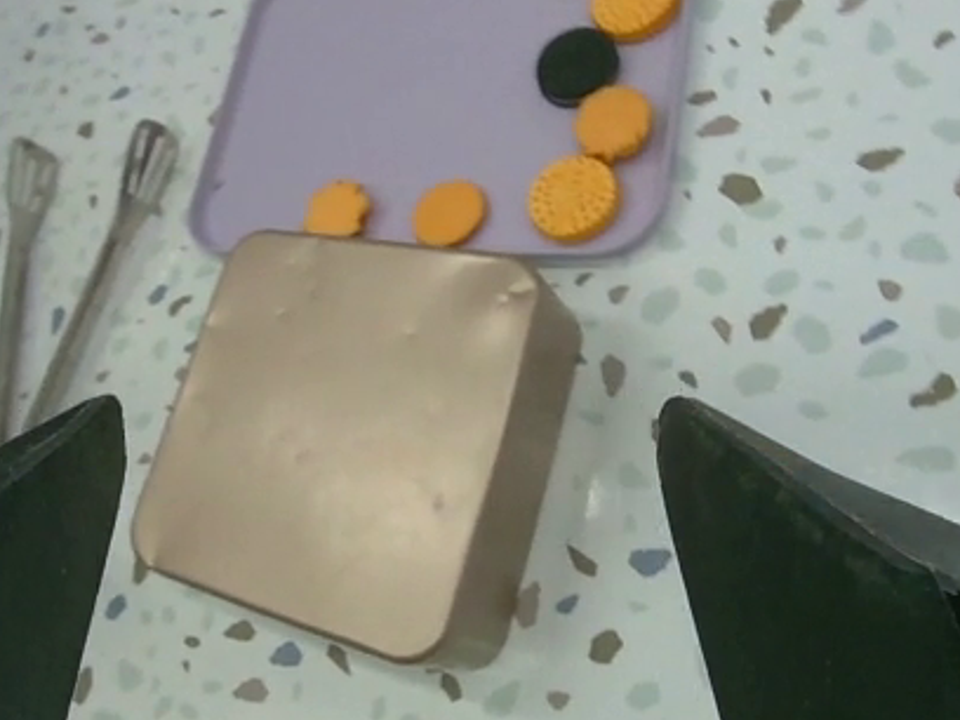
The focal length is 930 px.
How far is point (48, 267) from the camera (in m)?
0.67
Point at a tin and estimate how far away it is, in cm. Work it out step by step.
Pixel: (358, 441)
Edge pixels: (306, 627), (411, 248)
Apparent size = sqrt((411 - 306)^2 + (627 - 248)^2) = 393 px
Physical size ≈ 17.8 cm
Depth = focal length * physical size / apparent size = 930 * 17.8 / 393 = 42.1 cm
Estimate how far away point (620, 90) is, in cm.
48.2
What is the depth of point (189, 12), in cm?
70.2
